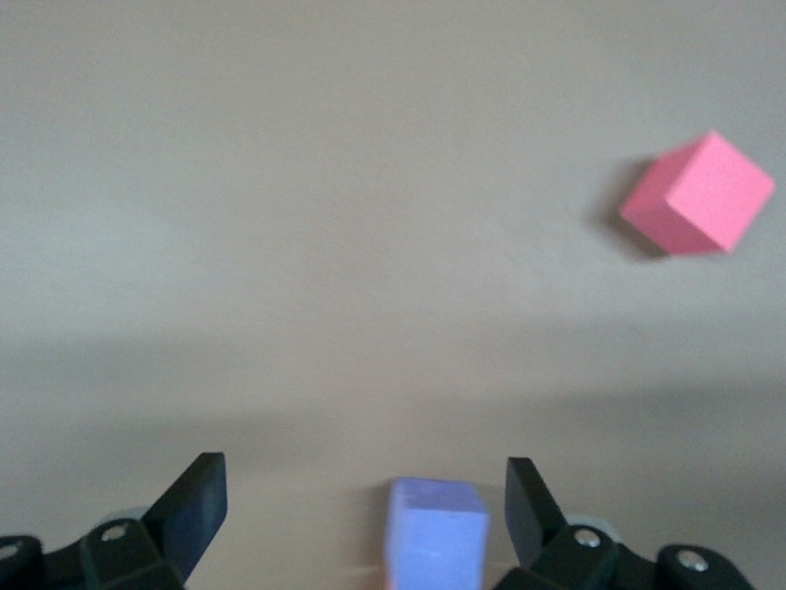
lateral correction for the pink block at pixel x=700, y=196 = right
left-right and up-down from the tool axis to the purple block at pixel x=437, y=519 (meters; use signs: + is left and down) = -0.037, 0.093
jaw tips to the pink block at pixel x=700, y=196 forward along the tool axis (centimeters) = 17.2
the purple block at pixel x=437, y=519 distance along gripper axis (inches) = 5.4
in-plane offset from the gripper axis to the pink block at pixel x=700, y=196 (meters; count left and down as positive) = -0.219, -0.119
